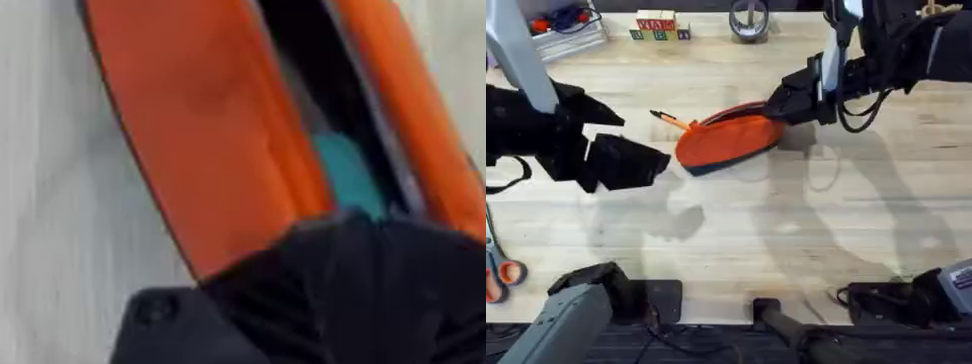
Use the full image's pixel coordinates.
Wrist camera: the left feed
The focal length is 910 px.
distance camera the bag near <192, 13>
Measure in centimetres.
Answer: 23.4 centimetres
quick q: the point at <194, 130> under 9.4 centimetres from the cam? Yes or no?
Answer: no
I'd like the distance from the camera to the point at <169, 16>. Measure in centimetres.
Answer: 24.1 centimetres
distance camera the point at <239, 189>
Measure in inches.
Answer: 8.8 inches
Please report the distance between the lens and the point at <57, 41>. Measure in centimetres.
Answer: 33.2 centimetres
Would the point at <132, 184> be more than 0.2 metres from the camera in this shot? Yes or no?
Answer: yes
